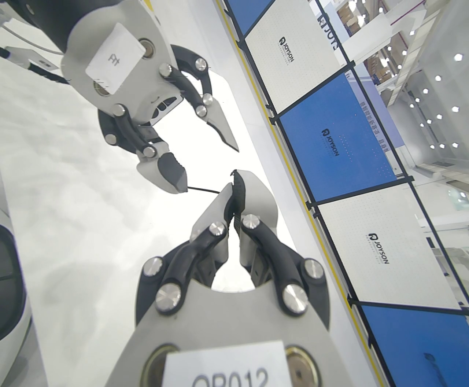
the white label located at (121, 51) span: 4.5 centimetres.
